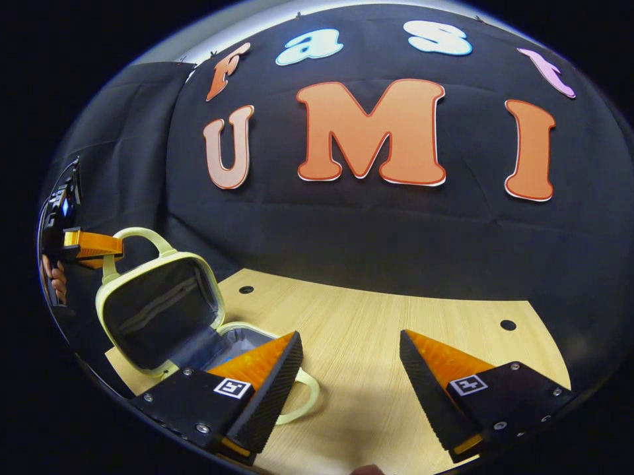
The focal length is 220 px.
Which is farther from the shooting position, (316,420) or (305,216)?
(305,216)

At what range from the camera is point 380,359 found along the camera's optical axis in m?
0.377

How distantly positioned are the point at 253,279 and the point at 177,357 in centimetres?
48.2

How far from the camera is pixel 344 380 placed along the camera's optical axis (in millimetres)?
331

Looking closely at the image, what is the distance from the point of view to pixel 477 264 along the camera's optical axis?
453mm

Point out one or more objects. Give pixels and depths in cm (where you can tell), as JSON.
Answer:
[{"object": "light wooden table", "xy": [371, 330], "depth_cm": 47.7}, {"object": "pale yellow suitcase", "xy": [160, 316]}]

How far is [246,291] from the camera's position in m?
0.685

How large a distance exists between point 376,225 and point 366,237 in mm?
47

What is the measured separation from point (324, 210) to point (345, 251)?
13.8 centimetres

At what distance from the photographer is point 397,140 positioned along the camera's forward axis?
41.9 cm

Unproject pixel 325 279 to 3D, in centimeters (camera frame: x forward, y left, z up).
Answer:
(68.0, -2.8, -14.9)

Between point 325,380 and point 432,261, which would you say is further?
point 432,261

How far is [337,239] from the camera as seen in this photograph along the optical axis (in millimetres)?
581

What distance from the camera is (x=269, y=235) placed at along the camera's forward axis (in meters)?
0.667

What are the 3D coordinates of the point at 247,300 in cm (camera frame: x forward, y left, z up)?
(63.0, 22.0, -21.5)

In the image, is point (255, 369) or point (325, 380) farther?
point (325, 380)

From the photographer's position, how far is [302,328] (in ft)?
1.648

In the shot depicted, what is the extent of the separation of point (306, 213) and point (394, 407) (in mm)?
550
